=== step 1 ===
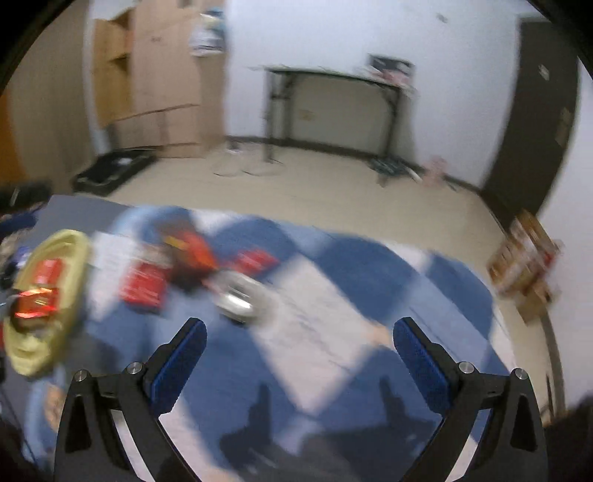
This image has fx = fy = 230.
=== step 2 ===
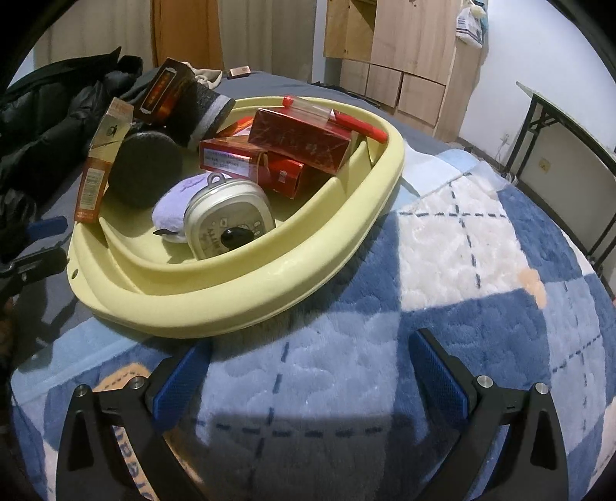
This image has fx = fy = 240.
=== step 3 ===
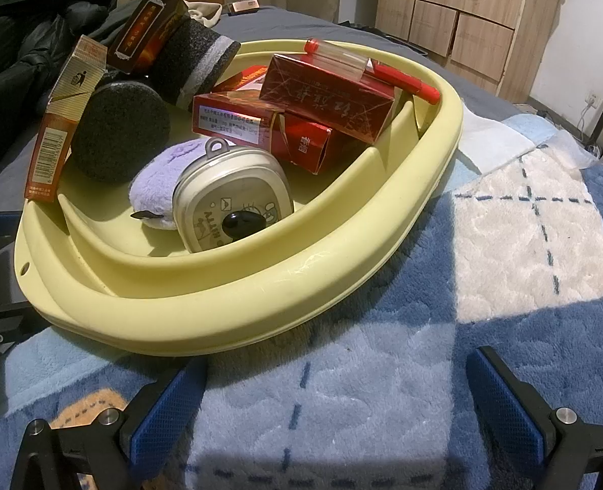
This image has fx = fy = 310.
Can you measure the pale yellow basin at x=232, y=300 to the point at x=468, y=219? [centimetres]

14 centimetres

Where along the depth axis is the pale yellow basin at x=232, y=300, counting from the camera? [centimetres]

10 centimetres

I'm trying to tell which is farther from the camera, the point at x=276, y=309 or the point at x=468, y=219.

the point at x=468, y=219

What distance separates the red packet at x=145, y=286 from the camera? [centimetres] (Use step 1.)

27 centimetres

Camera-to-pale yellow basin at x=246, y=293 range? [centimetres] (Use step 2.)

8 centimetres

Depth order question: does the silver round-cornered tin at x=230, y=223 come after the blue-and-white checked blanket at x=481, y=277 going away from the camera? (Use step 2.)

no

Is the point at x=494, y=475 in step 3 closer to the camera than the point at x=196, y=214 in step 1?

yes

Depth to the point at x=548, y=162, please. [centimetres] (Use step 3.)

19 centimetres

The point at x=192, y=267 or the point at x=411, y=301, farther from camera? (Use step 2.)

the point at x=411, y=301

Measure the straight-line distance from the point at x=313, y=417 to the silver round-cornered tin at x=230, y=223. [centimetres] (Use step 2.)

11 centimetres

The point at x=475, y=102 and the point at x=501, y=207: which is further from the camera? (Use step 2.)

the point at x=475, y=102

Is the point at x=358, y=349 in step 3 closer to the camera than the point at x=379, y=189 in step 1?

yes

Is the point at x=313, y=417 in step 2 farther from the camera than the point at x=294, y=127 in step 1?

no

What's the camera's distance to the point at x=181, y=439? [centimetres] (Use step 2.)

9 centimetres

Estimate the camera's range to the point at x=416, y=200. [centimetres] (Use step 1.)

172 centimetres

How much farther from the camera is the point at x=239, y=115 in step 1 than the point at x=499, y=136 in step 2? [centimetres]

68 centimetres

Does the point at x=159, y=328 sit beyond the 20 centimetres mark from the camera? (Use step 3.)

no

